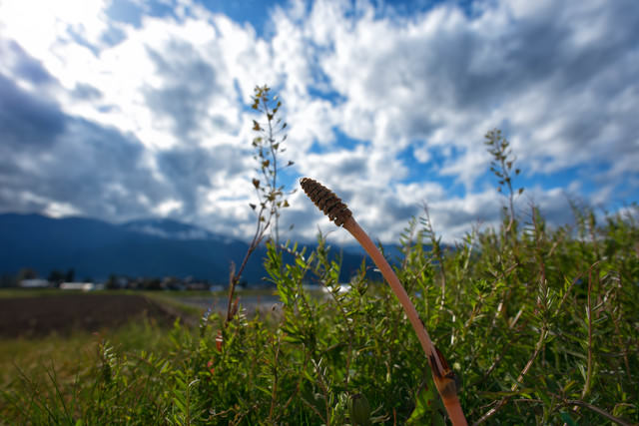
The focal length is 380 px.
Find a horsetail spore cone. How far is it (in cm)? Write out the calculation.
Location: (325, 201)
Edges: (302, 178), (346, 219)
Size in pixels = √((346 - 302)² + (219 - 178)²) = 60 px
Real size ≈ 2.6 cm
Distance from the camera = focal length × real size / size in pixels = 380 × 2.6 / 60 = 16.5 cm
